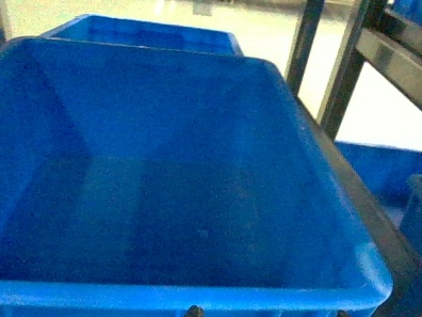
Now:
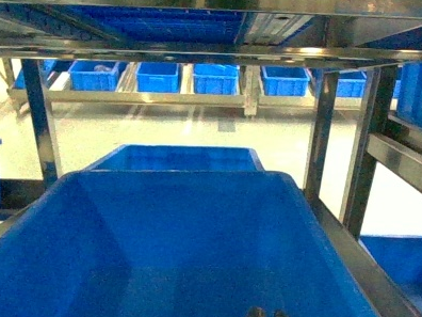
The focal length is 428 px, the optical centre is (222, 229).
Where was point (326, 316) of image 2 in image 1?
[304, 222]
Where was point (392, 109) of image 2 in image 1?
[389, 2]
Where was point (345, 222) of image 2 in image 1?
[323, 125]
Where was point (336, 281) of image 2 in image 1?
[321, 185]
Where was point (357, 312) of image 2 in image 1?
[343, 220]
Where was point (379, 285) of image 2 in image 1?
[354, 193]
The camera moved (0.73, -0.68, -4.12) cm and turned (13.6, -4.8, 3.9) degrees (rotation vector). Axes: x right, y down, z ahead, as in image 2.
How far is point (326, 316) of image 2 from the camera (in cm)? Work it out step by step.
In image 1: (304, 222)
Lens distortion: small
With the camera's turn undone = (304, 222) rotated by (-13.6, 4.8, -3.9) degrees = (347, 319)
Parallax in x = 347 - 326 = 21 px
Pixels from centre = 347 - 222 = 125 px
Depth = (focal length * move right - pixels from centre * move ahead) / parallax = (428 * 0.73 - 125 * (-4.12)) / 21 = (312.44 - (-515)) / 21 = 827.44 / 21 = 39.4 cm
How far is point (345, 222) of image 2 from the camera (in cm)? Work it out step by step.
In image 1: (323, 125)
Lens distortion: small
With the camera's turn undone = (323, 125) rotated by (-13.6, 4.8, -3.9) degrees = (354, 220)
Parallax in x = 354 - 345 = 9 px, too small to triangulate
Estimated depth ≈ 106.8 cm
